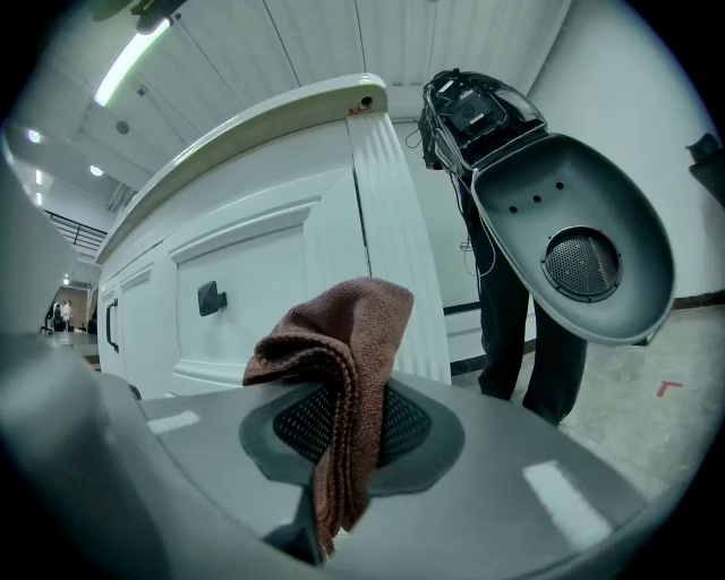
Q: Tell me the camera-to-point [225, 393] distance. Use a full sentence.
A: The distance from the camera to point [225, 393] is 0.051 metres.
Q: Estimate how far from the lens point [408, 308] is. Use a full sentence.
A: Looking through the camera, point [408, 308] is about 0.097 metres away.
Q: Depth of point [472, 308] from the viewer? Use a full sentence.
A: Point [472, 308] lies at roughly 1.084 metres from the camera.
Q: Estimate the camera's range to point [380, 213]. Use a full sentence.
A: The distance from the camera to point [380, 213] is 0.136 metres.
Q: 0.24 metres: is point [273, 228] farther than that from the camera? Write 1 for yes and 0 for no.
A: 0
